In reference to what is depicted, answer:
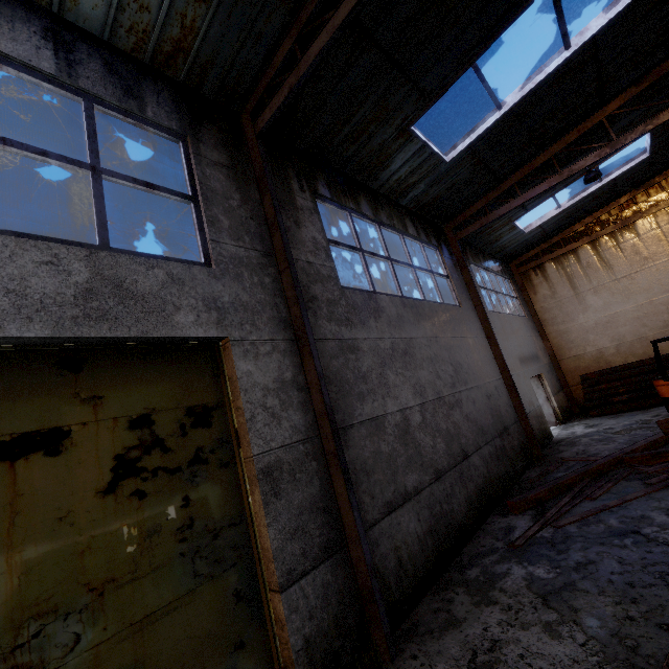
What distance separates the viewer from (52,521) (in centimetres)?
254

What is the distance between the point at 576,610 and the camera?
366 cm

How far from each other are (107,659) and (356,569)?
250cm

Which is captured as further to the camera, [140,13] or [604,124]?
[604,124]

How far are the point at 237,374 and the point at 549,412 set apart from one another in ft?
47.9

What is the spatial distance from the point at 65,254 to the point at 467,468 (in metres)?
7.27

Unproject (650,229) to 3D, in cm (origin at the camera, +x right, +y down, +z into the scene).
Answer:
(1327, -441, 1404)

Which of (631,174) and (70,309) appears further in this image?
(631,174)

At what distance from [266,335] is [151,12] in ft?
13.9

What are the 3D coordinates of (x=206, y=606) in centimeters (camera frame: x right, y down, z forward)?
(-116, 247, 303)

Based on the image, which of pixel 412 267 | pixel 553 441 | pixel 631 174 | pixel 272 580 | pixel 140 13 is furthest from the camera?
pixel 631 174

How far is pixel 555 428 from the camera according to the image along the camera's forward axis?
13.7 metres

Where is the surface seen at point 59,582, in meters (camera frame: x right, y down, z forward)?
(-2.02, 1.82, 2.45)

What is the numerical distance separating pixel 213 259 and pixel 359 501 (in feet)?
12.0

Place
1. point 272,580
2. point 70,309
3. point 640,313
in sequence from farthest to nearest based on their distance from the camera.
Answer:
point 640,313
point 272,580
point 70,309

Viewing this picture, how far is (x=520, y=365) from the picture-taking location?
12188mm

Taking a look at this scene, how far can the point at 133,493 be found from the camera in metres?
2.95

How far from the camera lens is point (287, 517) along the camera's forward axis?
366cm

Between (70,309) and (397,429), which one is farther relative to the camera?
(397,429)

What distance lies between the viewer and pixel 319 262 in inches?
227

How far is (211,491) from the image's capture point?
3.41 meters

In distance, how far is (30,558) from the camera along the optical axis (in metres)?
2.39

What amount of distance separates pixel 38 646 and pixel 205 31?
6592mm
